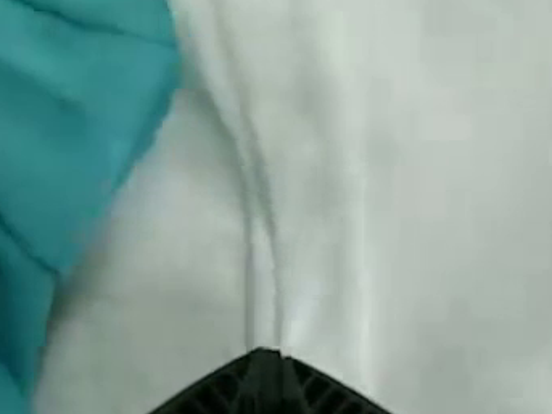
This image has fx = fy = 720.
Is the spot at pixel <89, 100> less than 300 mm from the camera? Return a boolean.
true

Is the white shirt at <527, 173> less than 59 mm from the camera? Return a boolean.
false

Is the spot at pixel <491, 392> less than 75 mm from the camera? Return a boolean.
false

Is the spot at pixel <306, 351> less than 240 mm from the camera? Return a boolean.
true

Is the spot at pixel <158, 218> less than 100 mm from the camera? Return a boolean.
false

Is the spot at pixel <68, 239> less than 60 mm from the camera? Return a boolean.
false

